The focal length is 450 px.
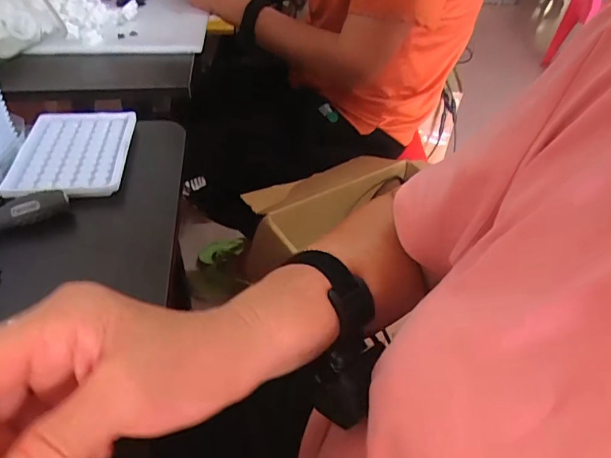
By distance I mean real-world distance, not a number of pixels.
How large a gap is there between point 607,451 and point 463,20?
2.460 feet

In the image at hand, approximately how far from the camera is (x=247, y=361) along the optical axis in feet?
0.700

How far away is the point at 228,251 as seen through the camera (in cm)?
134.9

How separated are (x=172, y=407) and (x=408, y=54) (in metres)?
0.704

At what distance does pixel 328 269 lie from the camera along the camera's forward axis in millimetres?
300

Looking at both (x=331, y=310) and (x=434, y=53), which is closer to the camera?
(x=331, y=310)

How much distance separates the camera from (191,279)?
1266 mm

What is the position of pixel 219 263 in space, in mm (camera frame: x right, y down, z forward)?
(-247, 100, 1292)

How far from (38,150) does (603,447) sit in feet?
1.523

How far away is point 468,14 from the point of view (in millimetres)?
768

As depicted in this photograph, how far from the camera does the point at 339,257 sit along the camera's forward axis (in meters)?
0.310

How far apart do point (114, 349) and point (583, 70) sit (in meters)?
0.236

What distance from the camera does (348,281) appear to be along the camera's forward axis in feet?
0.978

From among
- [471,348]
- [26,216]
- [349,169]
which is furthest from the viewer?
[349,169]

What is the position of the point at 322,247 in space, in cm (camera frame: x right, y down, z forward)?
(1.1, 1.3, 31.6)

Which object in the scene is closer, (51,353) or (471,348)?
(51,353)

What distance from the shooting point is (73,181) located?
397 millimetres

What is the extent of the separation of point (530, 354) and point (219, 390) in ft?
0.432

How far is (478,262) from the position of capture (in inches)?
9.05

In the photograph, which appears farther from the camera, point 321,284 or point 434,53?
point 434,53

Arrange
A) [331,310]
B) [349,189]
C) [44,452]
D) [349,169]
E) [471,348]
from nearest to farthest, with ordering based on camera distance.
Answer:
1. [44,452]
2. [471,348]
3. [331,310]
4. [349,189]
5. [349,169]

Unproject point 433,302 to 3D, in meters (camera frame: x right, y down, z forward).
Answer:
(0.069, 0.040, 0.249)

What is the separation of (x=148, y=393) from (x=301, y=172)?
2.323 feet
